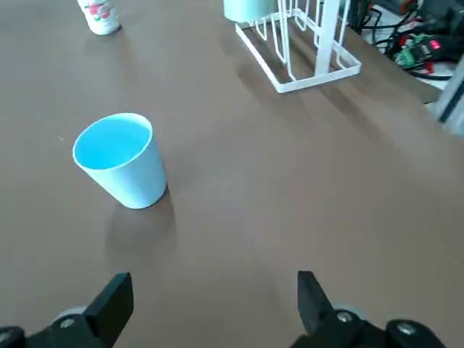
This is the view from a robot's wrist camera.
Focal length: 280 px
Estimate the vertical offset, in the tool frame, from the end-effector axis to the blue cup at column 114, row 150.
The up/down offset of the blue cup at column 114, row 150 from the tool axis, in the end effector's frame, is 0.064 m up.

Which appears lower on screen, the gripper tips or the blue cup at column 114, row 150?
The gripper tips are lower in the frame.

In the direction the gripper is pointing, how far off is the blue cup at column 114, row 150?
Along where the gripper points, the separation between its tips and the blue cup at column 114, row 150 is 0.161 m.

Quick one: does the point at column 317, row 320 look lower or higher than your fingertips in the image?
The point at column 317, row 320 is lower in the image.

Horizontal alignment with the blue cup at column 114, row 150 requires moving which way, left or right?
To line up with the blue cup at column 114, row 150, the gripper must shift left.

